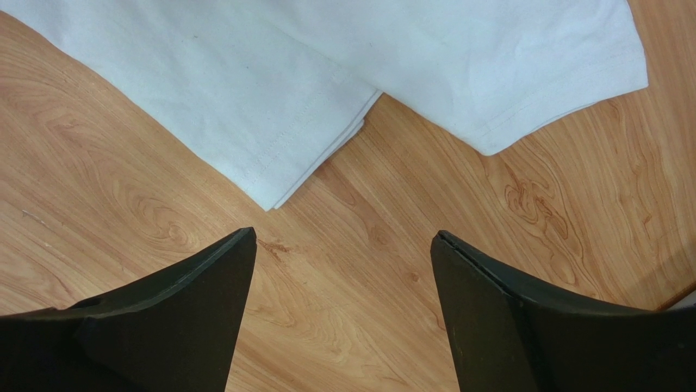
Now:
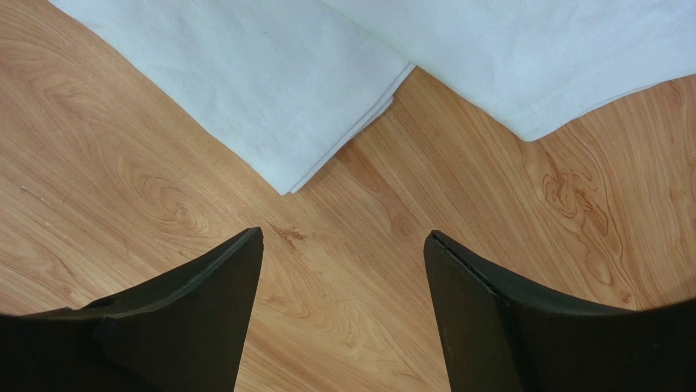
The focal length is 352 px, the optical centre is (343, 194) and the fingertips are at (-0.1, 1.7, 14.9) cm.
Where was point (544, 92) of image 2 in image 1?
[497, 112]
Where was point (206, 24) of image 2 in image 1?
[195, 62]
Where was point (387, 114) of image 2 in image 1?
[359, 135]
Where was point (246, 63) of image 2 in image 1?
[230, 94]
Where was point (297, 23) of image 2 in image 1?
[275, 58]
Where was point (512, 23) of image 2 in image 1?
[465, 54]
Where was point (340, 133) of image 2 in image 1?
[317, 153]
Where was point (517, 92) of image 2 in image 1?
[474, 112]
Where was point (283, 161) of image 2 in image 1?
[266, 180]
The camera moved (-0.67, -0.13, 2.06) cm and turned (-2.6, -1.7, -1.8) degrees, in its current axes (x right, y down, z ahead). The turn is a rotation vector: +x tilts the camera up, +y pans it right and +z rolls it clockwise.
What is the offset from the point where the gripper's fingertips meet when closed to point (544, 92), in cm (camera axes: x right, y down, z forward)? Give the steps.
In image 1: (497, 112)
Lens distortion: small
With the camera's turn undone = (497, 112) rotated by (2.6, 1.7, 1.8) degrees = (514, 99)
Disparity in x = 514 - 544 = -30 px
Pixels from centre = 514 - 343 = 171 px
Depth = (focal length * move right - pixels from centre * move ahead) / disparity = (352 * (-0.67) - 171 * 2.06) / (-30) = (-235.84 - 352.26) / (-30) = -588.1 / (-30) = 19.6 cm
Right of the camera = (x - centre x) * depth / focal length = (544 - 343) * 19.6 / 352 = 11.2 cm
Down from the camera = (y - centre y) * depth / focal length = (92 - 194) * 19.6 / 352 = -5.7 cm
From the fingertips = (right, down, depth) - fingertips = (11.2, -5.7, 19.6) - (-0.1, 1.7, 14.9) = (11.3, -7.4, 4.7) cm
Would closing now pinch that exact spot? no
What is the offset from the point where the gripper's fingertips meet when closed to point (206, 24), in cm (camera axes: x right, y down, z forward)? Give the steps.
In image 1: (195, 62)
Lens distortion: small
With the camera's turn undone = (195, 62) rotated by (2.6, 1.7, 1.8) degrees = (209, 41)
Disparity in y = 41 - 24 = 17 px
Pixels from centre = 41 - 194 = -153 px
Depth = (focal length * move down - pixels from centre * move ahead) / disparity = (352 * (-0.13) - (-153) * 2.06) / 17 = (-45.76 - (-315.18)) / 17 = 269.42 / 17 = 15.8 cm
Right of the camera = (x - centre x) * depth / focal length = (206 - 343) * 15.8 / 352 = -6.1 cm
Down from the camera = (y - centre y) * depth / focal length = (24 - 194) * 15.8 / 352 = -7.6 cm
From the fingertips = (right, down, depth) - fingertips = (-6.1, -7.6, 15.8) - (-0.1, 1.7, 14.9) = (-6.0, -9.3, 0.9) cm
Would closing now pinch that exact spot? no
